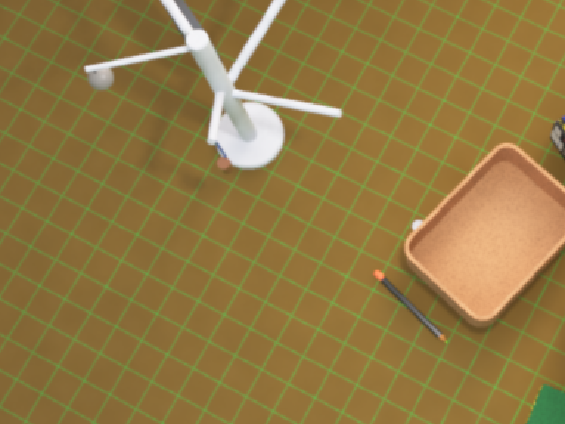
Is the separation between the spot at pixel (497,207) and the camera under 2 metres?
yes
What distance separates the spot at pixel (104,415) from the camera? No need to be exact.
1.4 metres
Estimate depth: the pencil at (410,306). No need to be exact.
1.4 metres
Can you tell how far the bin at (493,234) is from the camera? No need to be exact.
1.4 metres
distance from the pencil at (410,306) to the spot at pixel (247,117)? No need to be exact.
0.4 metres
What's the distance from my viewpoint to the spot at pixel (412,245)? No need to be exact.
1.4 metres
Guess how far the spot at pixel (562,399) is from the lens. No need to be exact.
1.3 metres
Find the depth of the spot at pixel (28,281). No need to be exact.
1.5 metres
